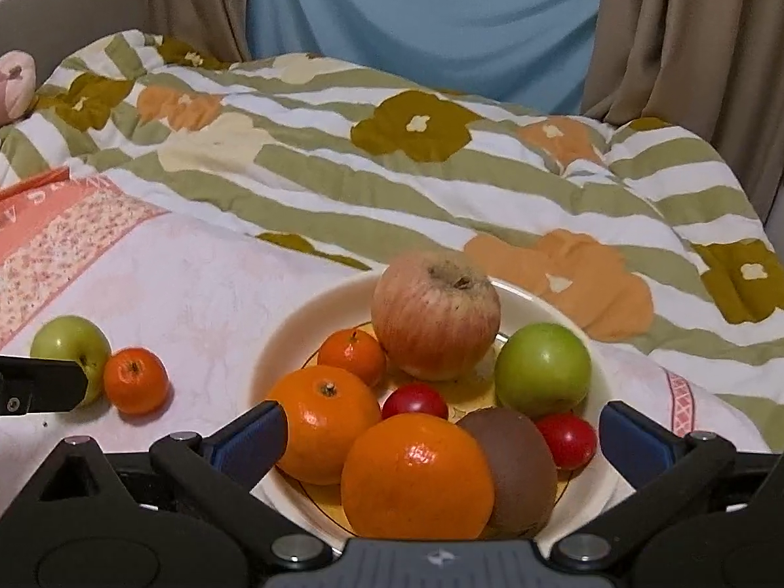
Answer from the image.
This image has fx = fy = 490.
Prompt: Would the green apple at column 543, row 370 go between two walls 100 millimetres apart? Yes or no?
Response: Yes.

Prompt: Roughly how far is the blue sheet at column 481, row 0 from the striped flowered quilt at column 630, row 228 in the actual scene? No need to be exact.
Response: Looks like 929 millimetres.

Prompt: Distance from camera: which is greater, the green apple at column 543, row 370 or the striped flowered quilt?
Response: The striped flowered quilt.

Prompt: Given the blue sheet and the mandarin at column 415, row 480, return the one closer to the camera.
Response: It's the mandarin.

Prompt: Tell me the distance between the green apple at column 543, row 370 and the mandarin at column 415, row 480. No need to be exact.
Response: Estimated: 100 millimetres.

